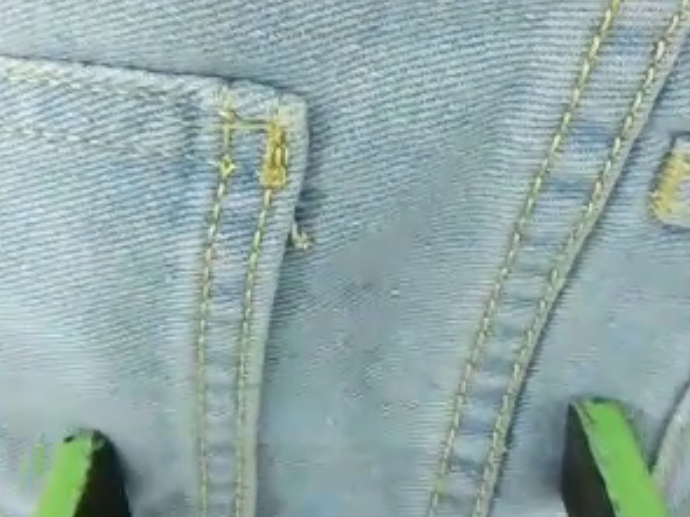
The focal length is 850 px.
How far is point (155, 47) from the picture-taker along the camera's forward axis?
0.316ft

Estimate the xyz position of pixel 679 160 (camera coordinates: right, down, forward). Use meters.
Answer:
(0.041, -0.012, 0.099)

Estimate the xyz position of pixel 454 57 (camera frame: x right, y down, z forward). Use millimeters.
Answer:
(13, -24, 98)

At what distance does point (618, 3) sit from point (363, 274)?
0.046m

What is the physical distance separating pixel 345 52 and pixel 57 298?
0.052 m

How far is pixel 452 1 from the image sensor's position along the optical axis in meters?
0.093

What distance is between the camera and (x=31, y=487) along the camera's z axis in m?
0.136

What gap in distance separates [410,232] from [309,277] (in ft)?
0.046

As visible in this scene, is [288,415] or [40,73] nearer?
[40,73]

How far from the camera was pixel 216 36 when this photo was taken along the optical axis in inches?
3.79

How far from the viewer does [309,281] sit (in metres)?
0.110

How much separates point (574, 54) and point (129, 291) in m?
0.064

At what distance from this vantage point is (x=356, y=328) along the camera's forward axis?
0.114 m

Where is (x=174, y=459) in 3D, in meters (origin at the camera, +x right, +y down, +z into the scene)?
(-0.026, 0.031, 0.126)

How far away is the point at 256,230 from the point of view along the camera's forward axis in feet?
0.344

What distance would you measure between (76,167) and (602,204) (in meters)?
0.066

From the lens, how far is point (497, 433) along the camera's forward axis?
125 millimetres

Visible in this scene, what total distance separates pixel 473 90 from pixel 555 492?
0.069m

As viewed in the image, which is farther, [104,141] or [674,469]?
[674,469]

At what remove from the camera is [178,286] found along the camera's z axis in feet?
0.357
